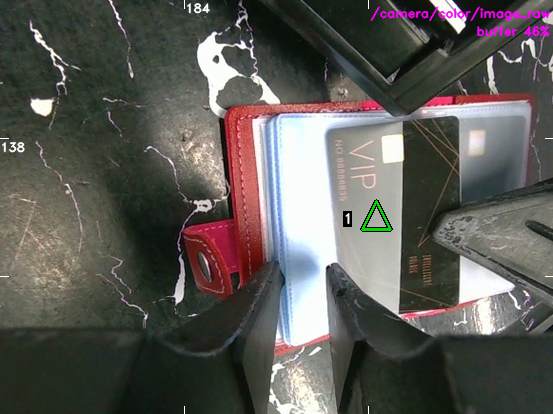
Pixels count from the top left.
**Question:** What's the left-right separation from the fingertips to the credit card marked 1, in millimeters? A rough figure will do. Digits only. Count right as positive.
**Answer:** 31

